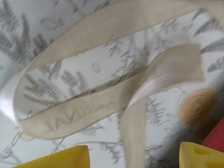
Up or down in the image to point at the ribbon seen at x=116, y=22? The gripper should go up.
